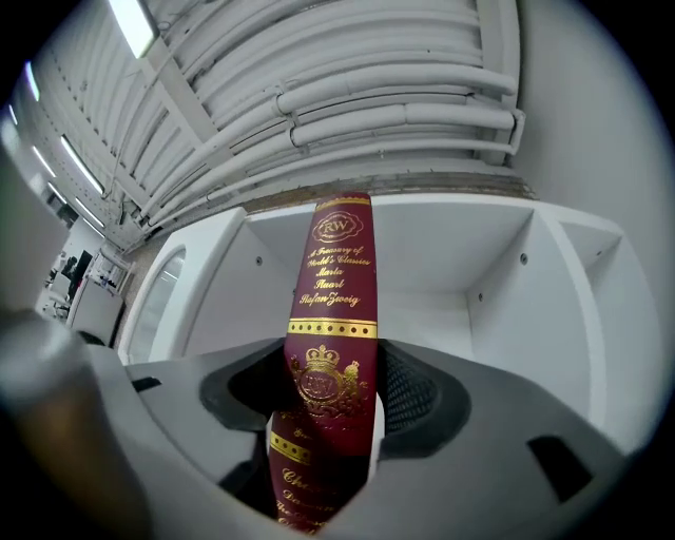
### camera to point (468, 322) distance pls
26 cm

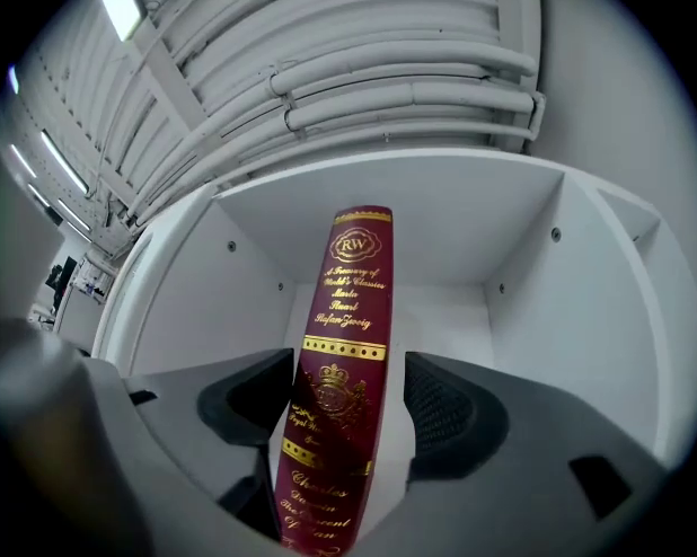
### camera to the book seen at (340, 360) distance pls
8 cm

